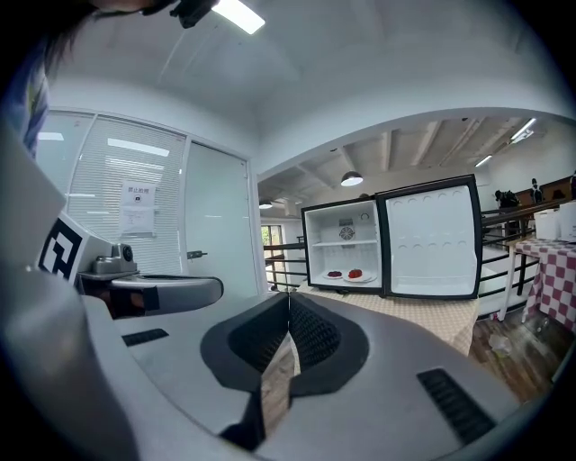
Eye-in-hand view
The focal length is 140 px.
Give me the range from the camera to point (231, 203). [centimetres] 170.7 centimetres
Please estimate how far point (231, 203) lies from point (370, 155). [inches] 168.9 inches
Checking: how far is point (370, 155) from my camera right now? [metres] 3.648 metres
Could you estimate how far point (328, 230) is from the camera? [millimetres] 896 millimetres
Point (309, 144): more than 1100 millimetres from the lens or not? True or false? true
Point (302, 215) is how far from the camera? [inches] 30.8 inches
